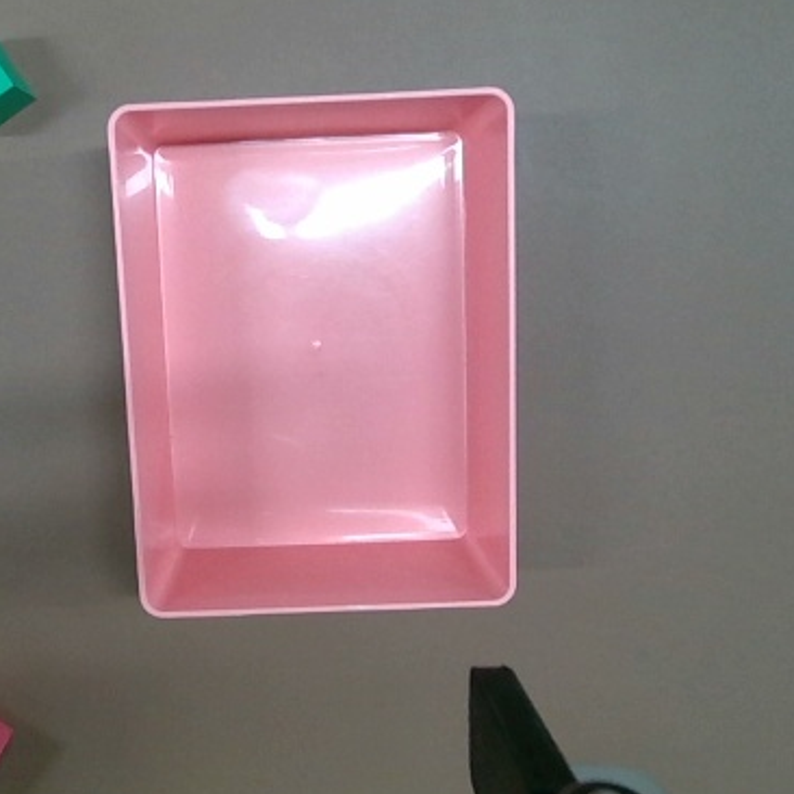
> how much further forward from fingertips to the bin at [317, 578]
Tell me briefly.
Around 16.0 inches to go.
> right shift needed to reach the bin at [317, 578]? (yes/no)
Yes
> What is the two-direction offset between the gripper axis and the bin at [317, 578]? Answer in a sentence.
The gripper should go 1.7 inches to the right and 5.1 inches down.
